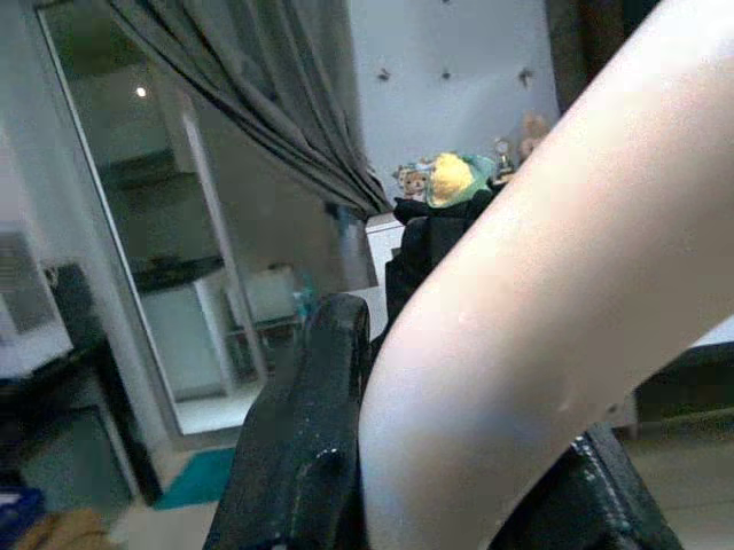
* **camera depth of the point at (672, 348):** 0.06 meters
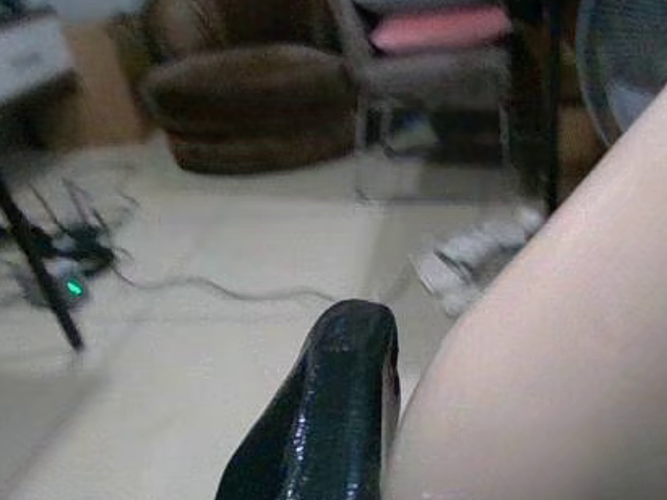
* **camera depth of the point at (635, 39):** 0.78 meters
